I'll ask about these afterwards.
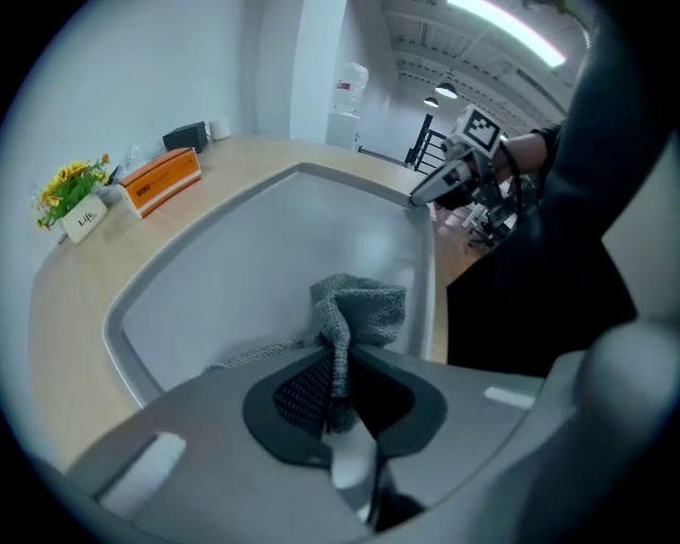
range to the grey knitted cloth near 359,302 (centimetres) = 11.6
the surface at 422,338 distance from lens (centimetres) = 11.7
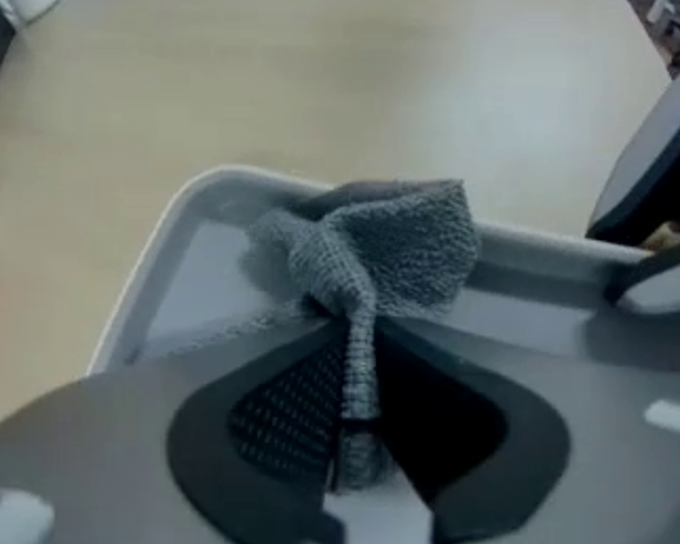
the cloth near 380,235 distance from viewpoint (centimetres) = 11.9
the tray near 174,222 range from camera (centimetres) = 13.0
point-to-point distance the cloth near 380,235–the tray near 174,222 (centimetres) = 8.8
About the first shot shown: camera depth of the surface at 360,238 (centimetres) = 19.3
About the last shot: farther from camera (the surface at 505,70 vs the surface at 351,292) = surface at 505,70
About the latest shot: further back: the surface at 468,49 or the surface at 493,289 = surface at 468,49
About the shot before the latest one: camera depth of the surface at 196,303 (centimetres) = 10.9
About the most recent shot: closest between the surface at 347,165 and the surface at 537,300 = surface at 537,300
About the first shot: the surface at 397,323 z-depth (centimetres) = 11.6
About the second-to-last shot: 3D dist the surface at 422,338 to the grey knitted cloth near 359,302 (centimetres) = 6.2
